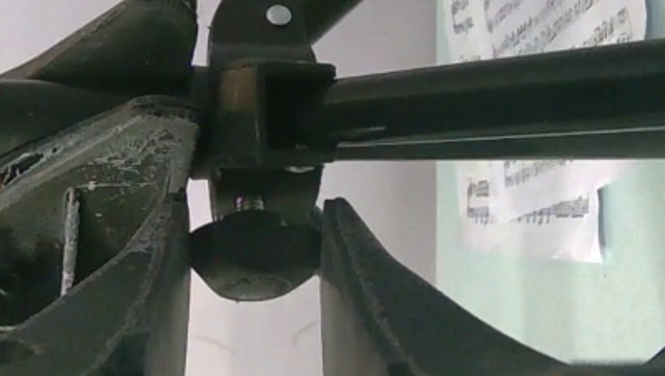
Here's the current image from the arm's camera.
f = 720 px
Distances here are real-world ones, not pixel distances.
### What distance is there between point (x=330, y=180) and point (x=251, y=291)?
61.3cm.

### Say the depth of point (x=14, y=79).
15.6cm.

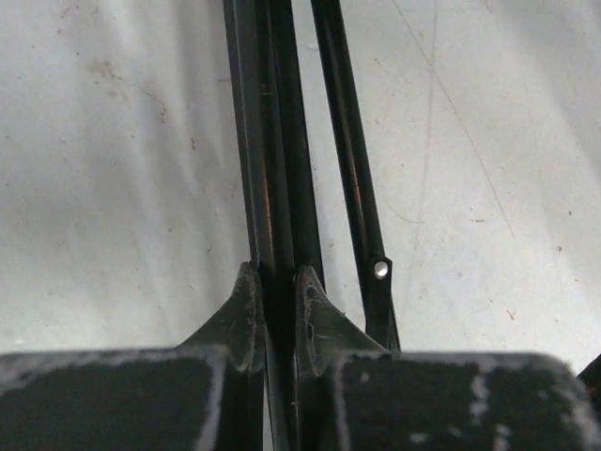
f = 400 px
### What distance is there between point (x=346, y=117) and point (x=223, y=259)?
8.4cm.

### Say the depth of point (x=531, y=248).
25.0cm.

